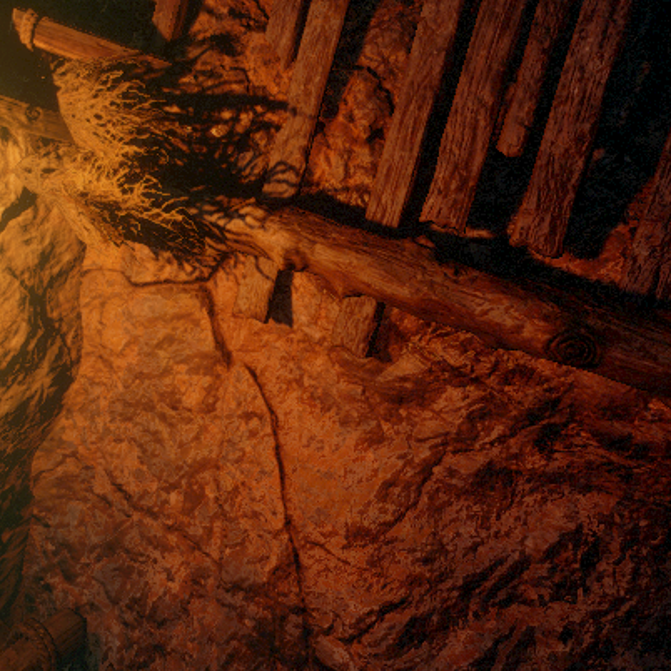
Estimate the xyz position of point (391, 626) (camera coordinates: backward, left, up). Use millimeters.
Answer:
(-3531, -331, -1712)

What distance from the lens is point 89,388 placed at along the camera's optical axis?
4288 mm

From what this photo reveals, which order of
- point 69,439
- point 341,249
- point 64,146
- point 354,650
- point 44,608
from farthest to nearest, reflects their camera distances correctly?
point 44,608, point 69,439, point 354,650, point 64,146, point 341,249

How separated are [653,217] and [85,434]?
416cm

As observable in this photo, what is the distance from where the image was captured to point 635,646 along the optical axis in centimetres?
316

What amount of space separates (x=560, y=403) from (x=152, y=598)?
3.36 metres

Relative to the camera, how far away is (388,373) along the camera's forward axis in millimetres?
3256

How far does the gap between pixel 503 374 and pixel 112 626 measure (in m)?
3.73

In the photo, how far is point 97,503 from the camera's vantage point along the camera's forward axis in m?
4.51

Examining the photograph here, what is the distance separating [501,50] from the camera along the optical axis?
261 centimetres

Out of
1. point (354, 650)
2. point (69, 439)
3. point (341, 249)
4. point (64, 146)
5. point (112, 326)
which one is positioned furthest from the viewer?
point (69, 439)

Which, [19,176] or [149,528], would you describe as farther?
[149,528]

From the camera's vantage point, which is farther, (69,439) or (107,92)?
(69,439)

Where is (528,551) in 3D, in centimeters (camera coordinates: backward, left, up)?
(-332, -110, -120)

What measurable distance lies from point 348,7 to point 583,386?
2.45 m

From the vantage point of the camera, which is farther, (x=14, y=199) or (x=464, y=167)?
(x=14, y=199)

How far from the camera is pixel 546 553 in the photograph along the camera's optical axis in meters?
3.28

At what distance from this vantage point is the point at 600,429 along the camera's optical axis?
2.78m

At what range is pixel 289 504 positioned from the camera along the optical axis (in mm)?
3676

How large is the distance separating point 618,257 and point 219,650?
3.69 metres

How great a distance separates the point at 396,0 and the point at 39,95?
2226 mm

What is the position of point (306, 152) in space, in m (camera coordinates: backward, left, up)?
(-3.11, 0.18, 1.12)

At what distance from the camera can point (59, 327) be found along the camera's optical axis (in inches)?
157
